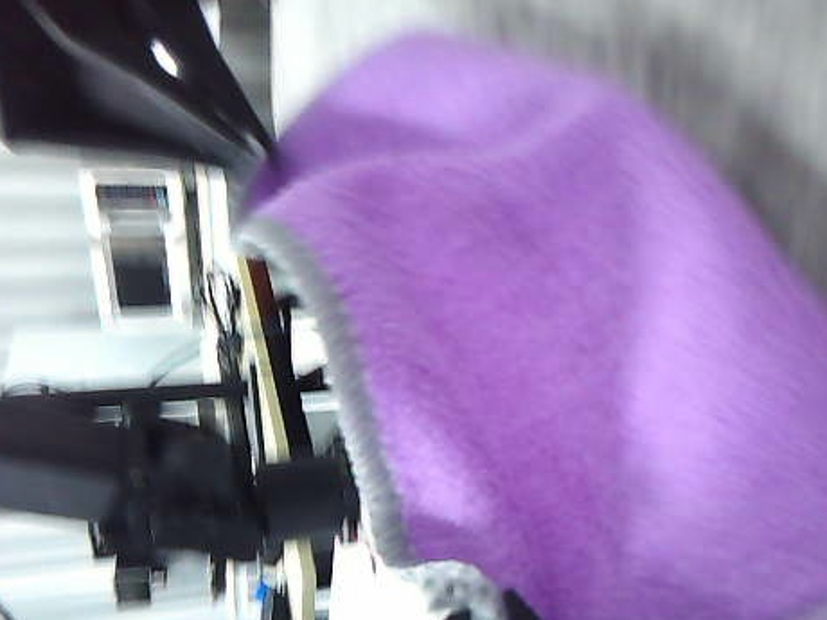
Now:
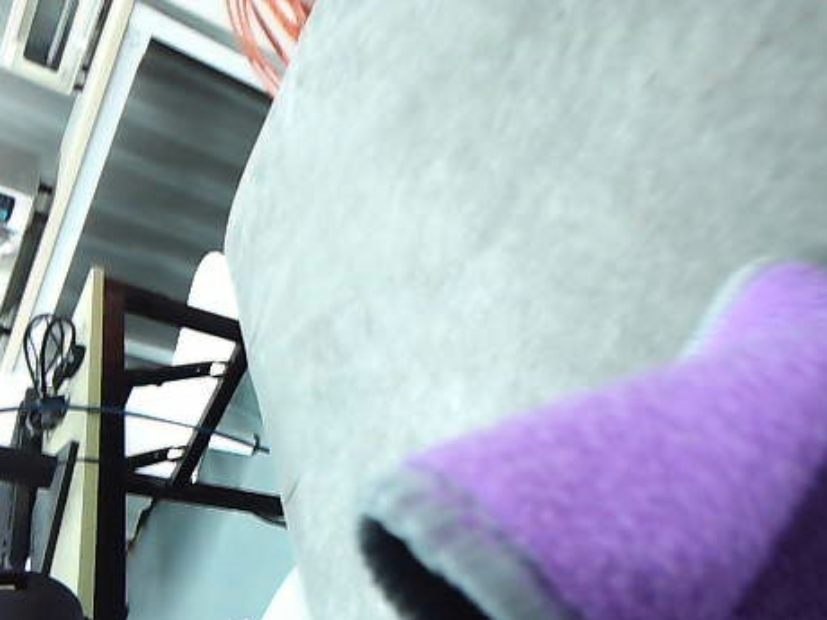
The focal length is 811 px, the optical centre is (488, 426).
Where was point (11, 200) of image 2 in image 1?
[164, 188]
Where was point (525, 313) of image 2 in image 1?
hidden
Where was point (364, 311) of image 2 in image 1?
hidden
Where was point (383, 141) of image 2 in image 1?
[317, 45]
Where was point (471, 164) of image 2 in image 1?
[351, 46]
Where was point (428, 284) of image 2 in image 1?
hidden
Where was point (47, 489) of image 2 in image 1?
[249, 408]
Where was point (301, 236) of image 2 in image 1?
hidden
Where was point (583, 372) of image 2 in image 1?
hidden
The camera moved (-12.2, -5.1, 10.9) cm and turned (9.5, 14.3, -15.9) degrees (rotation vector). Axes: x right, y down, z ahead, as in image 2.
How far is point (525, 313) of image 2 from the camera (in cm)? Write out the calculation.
Match in image 1: hidden, so can't triangulate
Estimated depth ~ 26.3 cm
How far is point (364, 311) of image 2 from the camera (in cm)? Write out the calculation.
Match in image 1: hidden, so can't triangulate
Estimated depth ~ 36.8 cm
